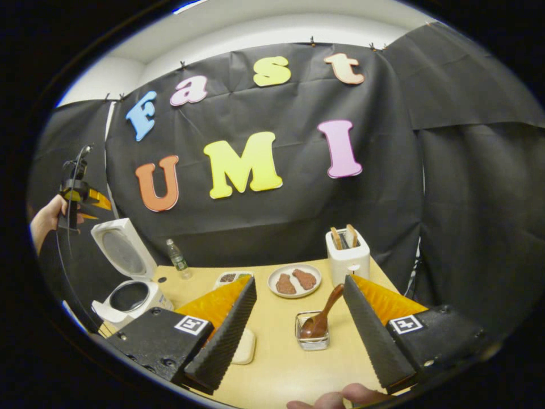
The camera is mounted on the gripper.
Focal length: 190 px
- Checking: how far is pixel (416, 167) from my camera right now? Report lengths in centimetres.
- approximately 76.8 cm
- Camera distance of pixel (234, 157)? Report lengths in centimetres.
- approximately 86.9 cm
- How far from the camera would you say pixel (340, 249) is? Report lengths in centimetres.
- approximately 56.6 cm
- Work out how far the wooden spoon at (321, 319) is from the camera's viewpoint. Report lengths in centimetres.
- approximately 31.8 cm
